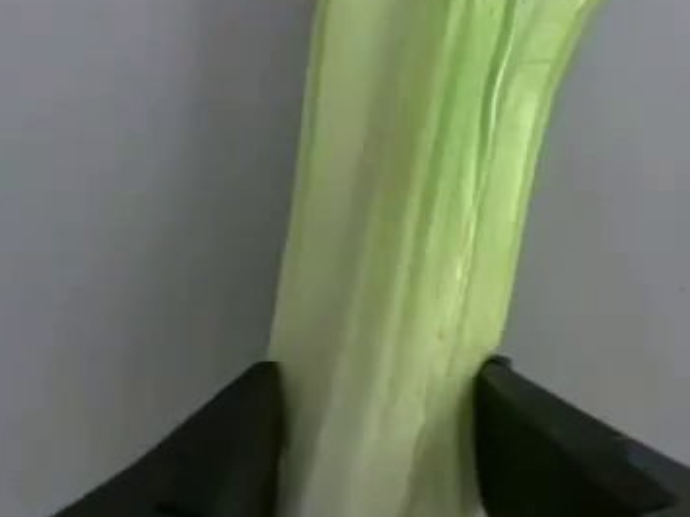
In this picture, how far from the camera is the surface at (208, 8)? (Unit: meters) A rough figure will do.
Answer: 0.12 m
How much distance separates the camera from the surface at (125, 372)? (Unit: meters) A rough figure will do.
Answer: 0.12 m
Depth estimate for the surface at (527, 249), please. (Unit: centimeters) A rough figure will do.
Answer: 13 cm
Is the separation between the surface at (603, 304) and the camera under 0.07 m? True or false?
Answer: false
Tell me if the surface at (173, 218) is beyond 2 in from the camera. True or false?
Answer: true
